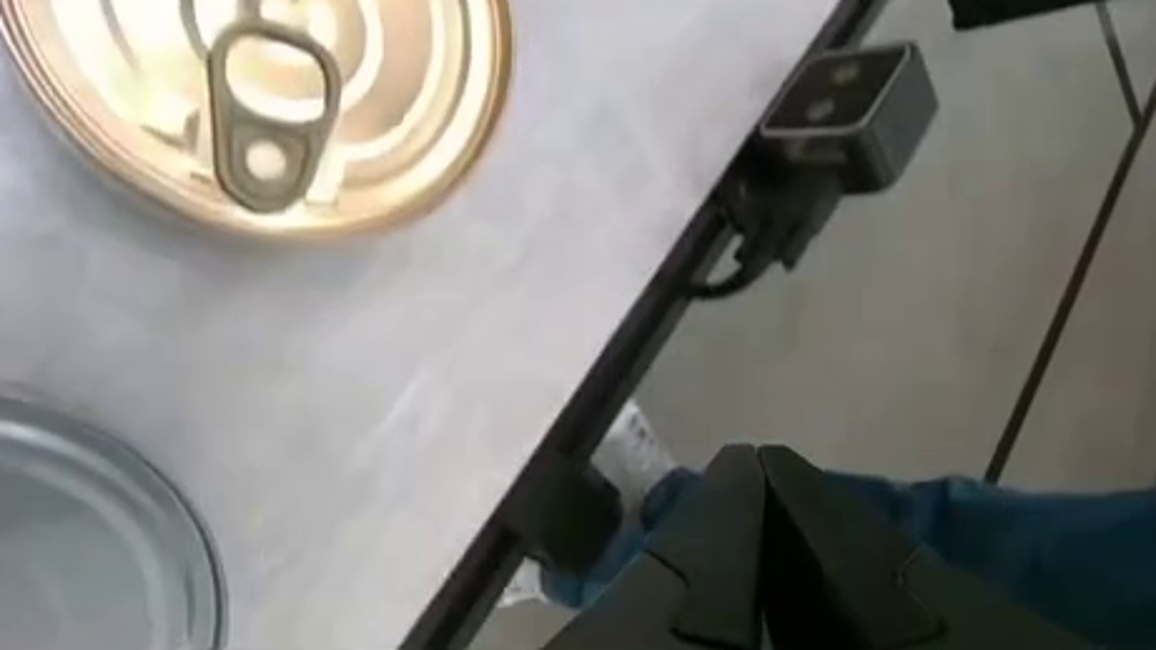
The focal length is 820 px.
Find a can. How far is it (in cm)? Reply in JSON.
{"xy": [254, 26], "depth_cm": 14.1}
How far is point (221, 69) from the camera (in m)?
0.137
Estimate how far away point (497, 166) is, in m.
0.220
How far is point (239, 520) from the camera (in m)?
0.183
